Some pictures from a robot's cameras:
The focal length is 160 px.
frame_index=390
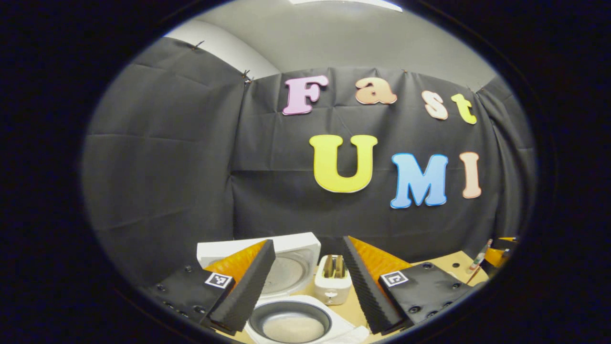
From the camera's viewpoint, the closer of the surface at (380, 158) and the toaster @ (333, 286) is the toaster @ (333, 286).
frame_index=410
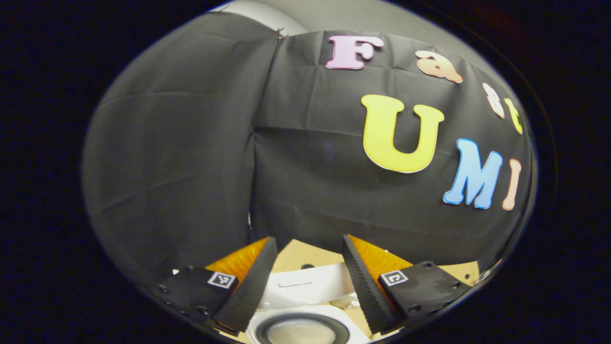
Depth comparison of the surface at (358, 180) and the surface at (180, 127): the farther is the surface at (358, 180).
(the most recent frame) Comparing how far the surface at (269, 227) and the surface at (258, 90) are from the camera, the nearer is the surface at (258, 90).
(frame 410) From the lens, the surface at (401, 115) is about 51.3 centimetres away.
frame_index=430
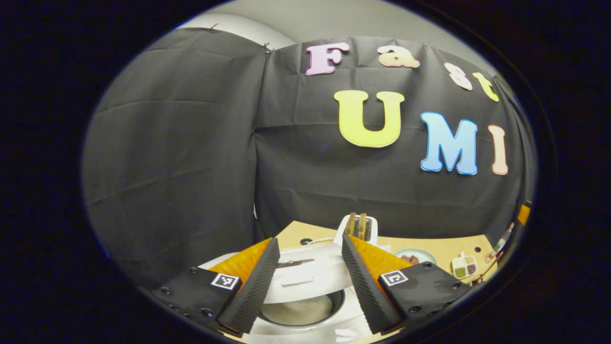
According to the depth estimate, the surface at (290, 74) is 81.5 centimetres from the camera.
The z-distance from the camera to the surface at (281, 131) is 87.2 centimetres.
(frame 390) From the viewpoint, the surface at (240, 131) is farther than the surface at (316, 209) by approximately 16.3 centimetres.
